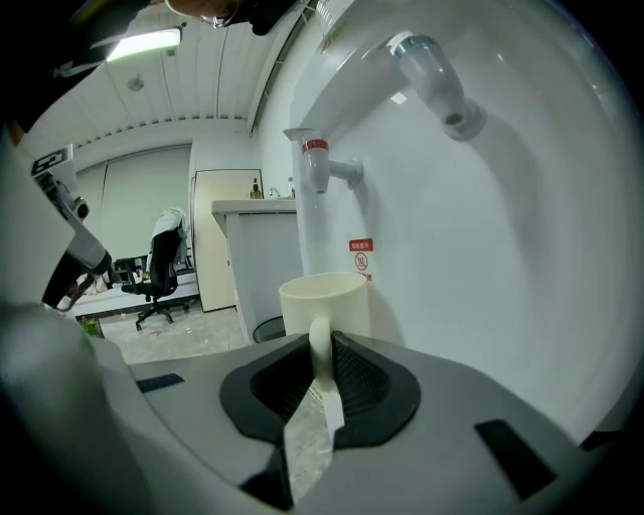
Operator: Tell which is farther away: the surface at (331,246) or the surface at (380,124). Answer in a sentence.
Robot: Depth comparison of the surface at (331,246) and the surface at (380,124): the farther is the surface at (331,246).
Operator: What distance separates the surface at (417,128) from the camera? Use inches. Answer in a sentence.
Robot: In camera coordinates, the surface at (417,128) has a depth of 3.1 inches.
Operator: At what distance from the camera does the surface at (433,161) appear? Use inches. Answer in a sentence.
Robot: The distance from the camera to the surface at (433,161) is 3.1 inches.
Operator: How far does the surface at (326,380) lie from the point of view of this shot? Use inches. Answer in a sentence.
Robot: The distance from the camera to the surface at (326,380) is 3.7 inches.
